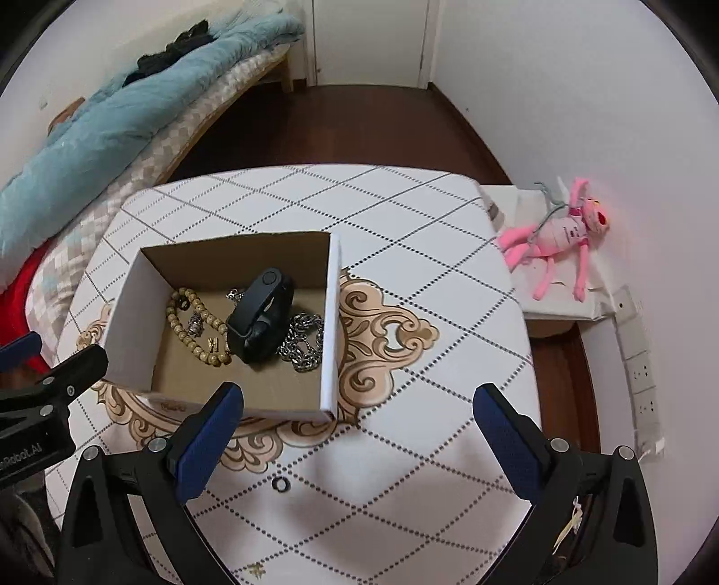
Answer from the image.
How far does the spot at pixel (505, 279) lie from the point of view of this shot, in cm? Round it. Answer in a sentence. I'd say 26 centimetres.
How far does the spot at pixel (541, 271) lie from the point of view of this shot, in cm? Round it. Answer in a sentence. I'd say 59 centimetres.
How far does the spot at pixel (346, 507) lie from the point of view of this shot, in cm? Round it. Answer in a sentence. I'd say 16 centimetres.
